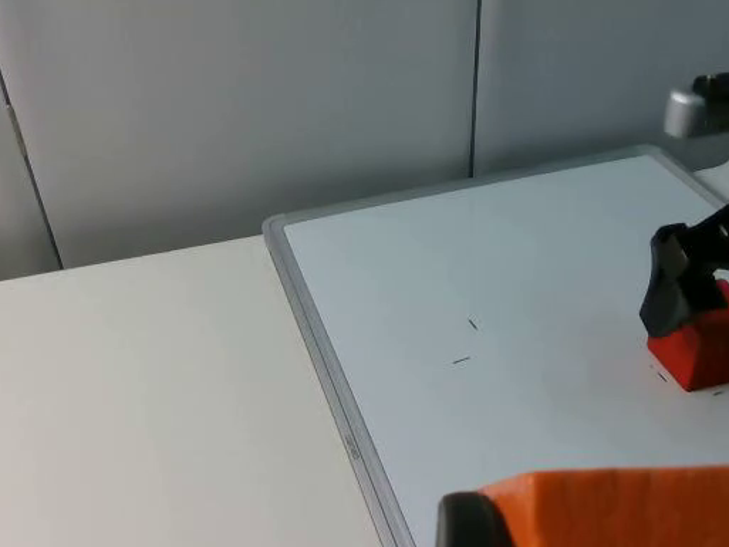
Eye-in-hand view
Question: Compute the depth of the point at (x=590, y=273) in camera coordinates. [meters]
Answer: Approximately 0.698 meters

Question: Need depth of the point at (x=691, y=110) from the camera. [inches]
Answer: Approximately 18.3 inches

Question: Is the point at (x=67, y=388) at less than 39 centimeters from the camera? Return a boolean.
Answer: False

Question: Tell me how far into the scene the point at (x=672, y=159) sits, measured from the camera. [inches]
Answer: Approximately 33.1 inches

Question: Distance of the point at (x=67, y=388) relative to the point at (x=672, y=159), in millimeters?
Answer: Approximately 583 millimeters

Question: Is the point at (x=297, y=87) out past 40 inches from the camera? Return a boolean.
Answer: False

